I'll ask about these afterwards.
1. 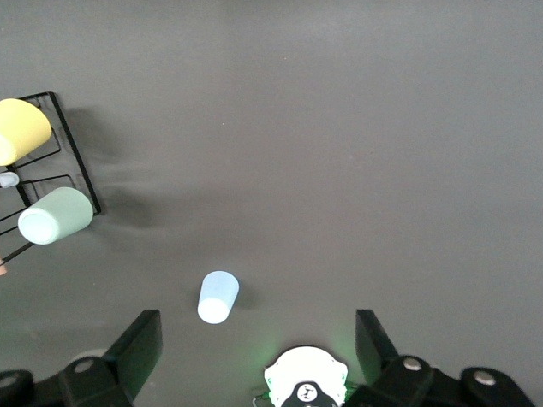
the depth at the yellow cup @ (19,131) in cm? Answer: 46.1 cm
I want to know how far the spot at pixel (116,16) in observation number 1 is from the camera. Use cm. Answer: 52.5 cm
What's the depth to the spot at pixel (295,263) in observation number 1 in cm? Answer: 67.3 cm
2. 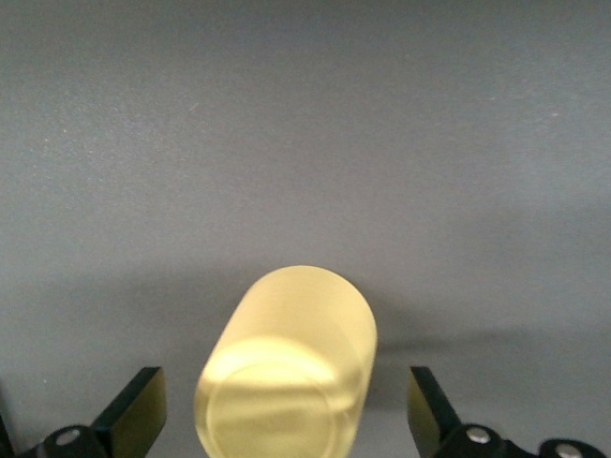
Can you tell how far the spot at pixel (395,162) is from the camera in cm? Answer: 20.6 cm
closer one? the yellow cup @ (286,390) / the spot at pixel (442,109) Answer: The yellow cup @ (286,390)
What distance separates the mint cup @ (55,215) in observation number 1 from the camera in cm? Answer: 48.2 cm
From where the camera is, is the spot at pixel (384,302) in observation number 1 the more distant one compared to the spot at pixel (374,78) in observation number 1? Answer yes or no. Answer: Yes
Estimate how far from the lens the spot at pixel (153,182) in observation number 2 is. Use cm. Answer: 22.0 cm
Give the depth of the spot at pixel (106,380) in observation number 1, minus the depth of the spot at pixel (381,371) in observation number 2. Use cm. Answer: -12.0 cm
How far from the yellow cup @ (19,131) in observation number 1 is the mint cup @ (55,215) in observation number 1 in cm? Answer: 12.5 cm
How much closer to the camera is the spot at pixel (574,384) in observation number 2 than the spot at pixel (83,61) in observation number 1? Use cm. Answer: 34.2 cm
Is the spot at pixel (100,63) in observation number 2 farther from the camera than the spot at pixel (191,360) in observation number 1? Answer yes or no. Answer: No
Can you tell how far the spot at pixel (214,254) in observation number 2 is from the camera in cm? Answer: 22.0 cm
